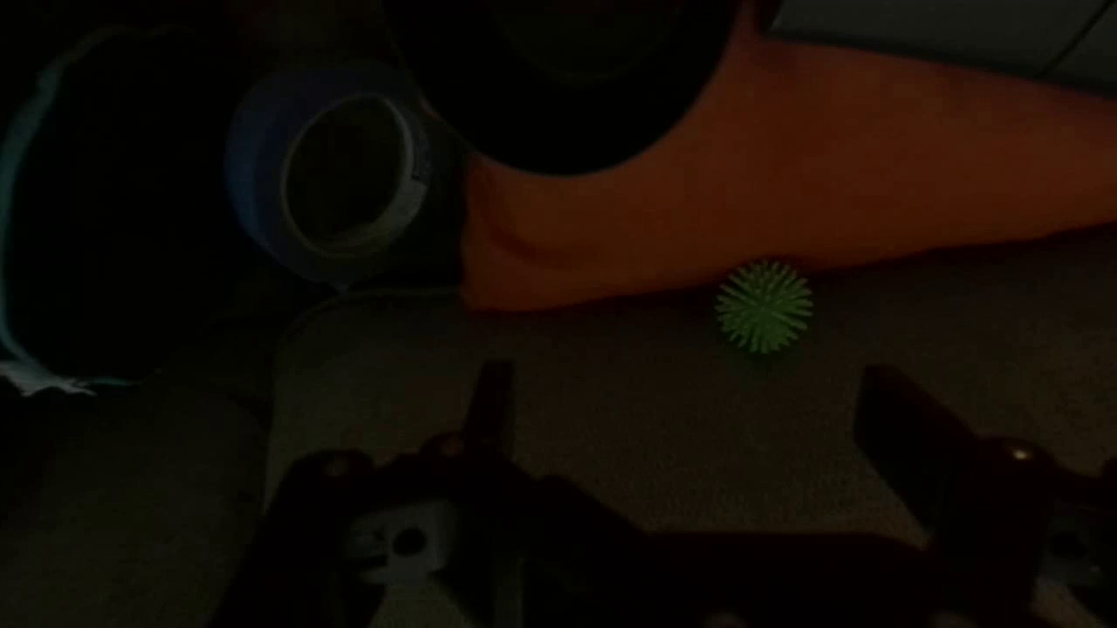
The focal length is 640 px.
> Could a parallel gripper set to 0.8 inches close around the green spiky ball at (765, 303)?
No.
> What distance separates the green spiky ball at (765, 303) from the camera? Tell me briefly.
The distance between the lens and the green spiky ball at (765, 303) is 10.1 inches.
